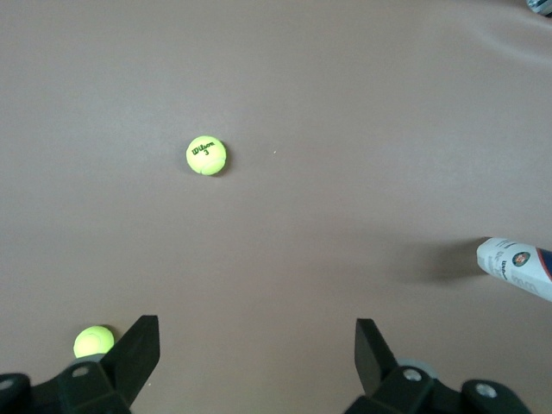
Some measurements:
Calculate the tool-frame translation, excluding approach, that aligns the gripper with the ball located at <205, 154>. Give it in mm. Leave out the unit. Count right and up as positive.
(-115, 121)
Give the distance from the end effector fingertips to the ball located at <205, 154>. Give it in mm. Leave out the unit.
449
